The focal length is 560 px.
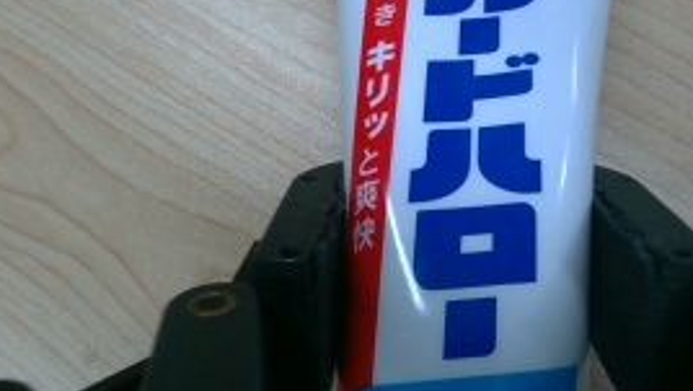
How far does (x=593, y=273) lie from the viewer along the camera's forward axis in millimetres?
76

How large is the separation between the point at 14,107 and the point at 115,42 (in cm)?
2.6

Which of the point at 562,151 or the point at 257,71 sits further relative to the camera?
the point at 257,71

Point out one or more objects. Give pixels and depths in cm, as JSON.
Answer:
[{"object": "toothpaste tube", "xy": [471, 182], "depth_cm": 8.4}, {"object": "worktop", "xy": [58, 55], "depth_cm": 13.1}]

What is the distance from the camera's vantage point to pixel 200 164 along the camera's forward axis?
0.122 m

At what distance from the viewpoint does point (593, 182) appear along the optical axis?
3.15 inches

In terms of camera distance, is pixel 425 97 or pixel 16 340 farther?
pixel 16 340

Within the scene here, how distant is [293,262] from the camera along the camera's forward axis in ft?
0.220

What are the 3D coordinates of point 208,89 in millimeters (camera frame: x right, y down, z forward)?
(-29, -23, 125)

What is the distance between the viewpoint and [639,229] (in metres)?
0.067

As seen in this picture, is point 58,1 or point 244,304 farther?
point 58,1

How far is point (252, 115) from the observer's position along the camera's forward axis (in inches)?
4.80

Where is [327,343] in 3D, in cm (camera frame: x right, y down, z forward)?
(-0.2, 1.9, 7.3)

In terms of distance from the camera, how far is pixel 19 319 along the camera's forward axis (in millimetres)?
122

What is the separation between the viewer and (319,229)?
0.073 m

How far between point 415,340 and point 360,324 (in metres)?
0.011

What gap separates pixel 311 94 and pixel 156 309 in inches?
2.11
